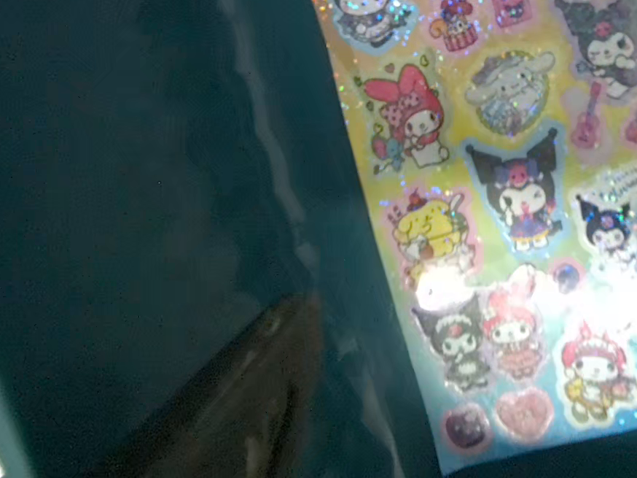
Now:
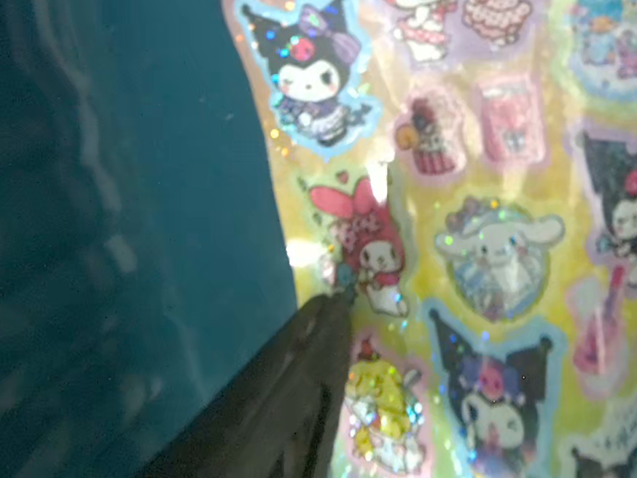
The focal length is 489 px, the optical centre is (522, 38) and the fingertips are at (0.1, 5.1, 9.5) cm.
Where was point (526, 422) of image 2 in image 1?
[546, 189]
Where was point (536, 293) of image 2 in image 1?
[542, 103]
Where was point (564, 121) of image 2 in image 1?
out of view
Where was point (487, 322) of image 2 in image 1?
[510, 137]
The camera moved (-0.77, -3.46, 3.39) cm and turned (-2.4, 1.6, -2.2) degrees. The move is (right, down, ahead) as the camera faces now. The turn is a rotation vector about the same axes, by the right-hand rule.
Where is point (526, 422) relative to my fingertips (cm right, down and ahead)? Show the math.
In image 1: (546, 189)
Lens distortion: small
With the camera's turn undone = (546, 189) rotated by (2.4, -1.6, 2.2) degrees = (527, 167)
Disparity in y = 167 - 422 = -255 px
Pixels from centre = 167 - 38 = 129 px
Depth = (focal length * move down - pixels from centre * move ahead) / disparity = (489 * (-3.46) - 129 * 3.39) / (-255) = (-1691.94 - 437.31) / (-255) = -2129.25 / (-255) = 8.3 cm
Right of the camera ~ 0.1 cm
Down from the camera ~ 6.1 cm
Offset = (right, down, depth) - fingertips = (0.1, 6.1, 8.3) - (0.1, 5.1, 9.5) = (0.0, 1.0, -1.2) cm
Would the fingertips close on that exact spot? yes
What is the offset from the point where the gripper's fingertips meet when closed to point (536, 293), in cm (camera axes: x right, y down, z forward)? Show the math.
In image 1: (542, 103)
Lens distortion: small
With the camera's turn undone = (542, 103) rotated by (2.4, -1.6, 2.2) degrees = (526, 83)
Disparity in y = 83 - 293 = -210 px
Pixels from centre = 83 - 38 = 45 px
Depth = (focal length * move down - pixels from centre * move ahead) / disparity = (489 * (-3.46) - 45 * 3.39) / (-210) = (-1691.94 - 152.55) / (-210) = -1844.49 / (-210) = 8.8 cm
Right of the camera ~ 0.3 cm
Down from the camera ~ 4.3 cm
Offset = (right, down, depth) - fingertips = (0.3, 4.3, 8.8) - (0.1, 5.1, 9.5) = (0.2, -0.8, -0.7) cm
Would the fingertips close on that exact spot? maybe
